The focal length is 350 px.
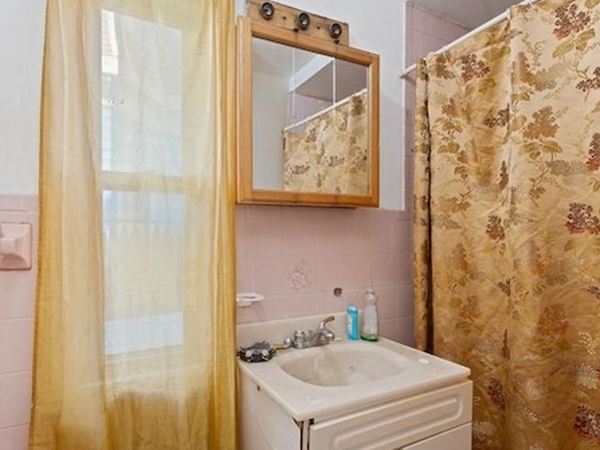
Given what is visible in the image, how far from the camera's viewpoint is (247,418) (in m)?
1.04

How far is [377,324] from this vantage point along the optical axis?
1.49 metres

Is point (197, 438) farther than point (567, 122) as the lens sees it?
No

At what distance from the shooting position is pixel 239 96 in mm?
1133

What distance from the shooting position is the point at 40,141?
0.82 meters

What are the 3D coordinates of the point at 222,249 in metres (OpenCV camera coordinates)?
(-0.24, 0.08, 1.04)

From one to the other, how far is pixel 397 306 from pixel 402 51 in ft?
3.76

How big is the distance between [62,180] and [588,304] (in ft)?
4.99

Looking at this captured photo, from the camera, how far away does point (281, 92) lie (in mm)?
1245

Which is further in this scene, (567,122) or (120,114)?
(567,122)

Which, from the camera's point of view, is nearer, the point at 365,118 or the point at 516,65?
the point at 516,65

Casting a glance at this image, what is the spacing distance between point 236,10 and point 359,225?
0.94 meters

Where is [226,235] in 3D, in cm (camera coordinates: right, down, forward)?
(-23, 3, 104)

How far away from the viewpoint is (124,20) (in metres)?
0.93

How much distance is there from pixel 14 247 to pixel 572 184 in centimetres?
160

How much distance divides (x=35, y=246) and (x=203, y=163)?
52 centimetres

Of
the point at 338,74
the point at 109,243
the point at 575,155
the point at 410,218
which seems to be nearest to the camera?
the point at 109,243

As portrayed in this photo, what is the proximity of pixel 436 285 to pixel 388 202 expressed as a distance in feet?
1.33

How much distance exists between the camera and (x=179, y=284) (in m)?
0.98

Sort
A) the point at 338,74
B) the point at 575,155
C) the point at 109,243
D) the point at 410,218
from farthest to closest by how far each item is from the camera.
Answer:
the point at 410,218 → the point at 338,74 → the point at 575,155 → the point at 109,243

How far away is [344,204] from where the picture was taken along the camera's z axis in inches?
53.4

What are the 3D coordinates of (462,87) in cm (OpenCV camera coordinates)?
(61, -52, 144)

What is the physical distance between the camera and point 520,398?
116 centimetres
